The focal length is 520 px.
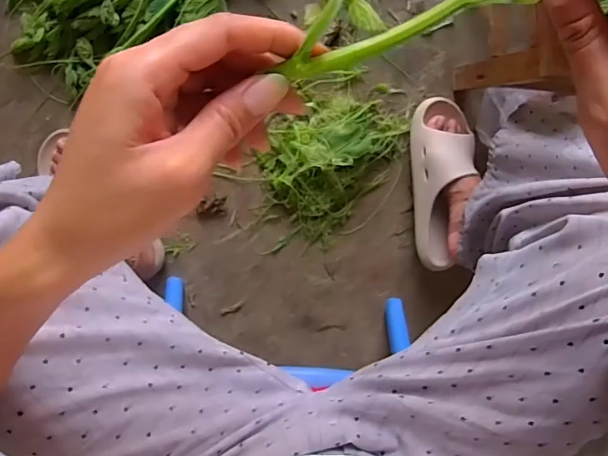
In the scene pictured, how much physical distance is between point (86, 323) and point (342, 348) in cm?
51.2

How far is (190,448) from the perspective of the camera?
1.337 ft

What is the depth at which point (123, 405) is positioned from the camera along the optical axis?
0.377 meters

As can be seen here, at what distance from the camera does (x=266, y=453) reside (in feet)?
1.296

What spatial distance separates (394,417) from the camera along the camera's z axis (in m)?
0.423

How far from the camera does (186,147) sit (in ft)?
0.594

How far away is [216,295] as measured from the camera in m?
0.789

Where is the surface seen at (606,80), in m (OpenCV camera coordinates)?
(0.105, -0.049, 0.150)

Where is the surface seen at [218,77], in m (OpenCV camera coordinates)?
(-0.038, -0.066, 0.218)

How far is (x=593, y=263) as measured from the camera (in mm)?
324

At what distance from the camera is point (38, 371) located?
1.069ft

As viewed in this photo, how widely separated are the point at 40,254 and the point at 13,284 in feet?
0.072

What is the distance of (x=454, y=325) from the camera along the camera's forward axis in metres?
0.444

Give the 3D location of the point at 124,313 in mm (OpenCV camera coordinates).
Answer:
(-152, 74, 417)
